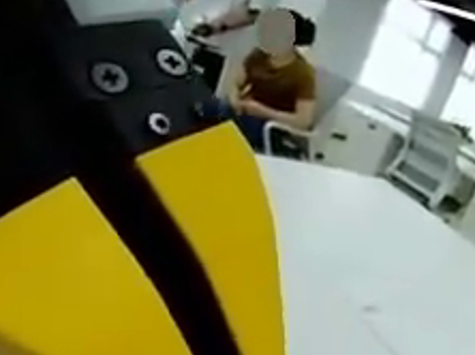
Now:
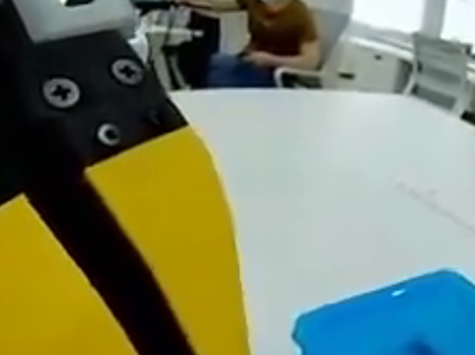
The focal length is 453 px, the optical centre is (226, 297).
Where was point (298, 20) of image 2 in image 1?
[299, 78]
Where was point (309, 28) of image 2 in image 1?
[308, 88]
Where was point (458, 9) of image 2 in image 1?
[465, 92]
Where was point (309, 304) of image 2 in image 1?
out of view
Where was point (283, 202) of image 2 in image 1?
hidden
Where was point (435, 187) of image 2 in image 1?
[378, 299]
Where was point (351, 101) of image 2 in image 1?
[323, 180]
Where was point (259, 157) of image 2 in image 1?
hidden
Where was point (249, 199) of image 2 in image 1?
hidden
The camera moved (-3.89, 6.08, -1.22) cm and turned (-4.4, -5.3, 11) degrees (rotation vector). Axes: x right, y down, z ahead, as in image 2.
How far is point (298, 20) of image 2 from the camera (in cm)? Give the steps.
In image 1: (299, 78)
Lens distortion: too large to triangulate
Estimated depth ≈ 182.4 cm
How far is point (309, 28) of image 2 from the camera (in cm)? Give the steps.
In image 1: (308, 88)
Lens distortion: too large to triangulate
Estimated depth ≈ 185.2 cm
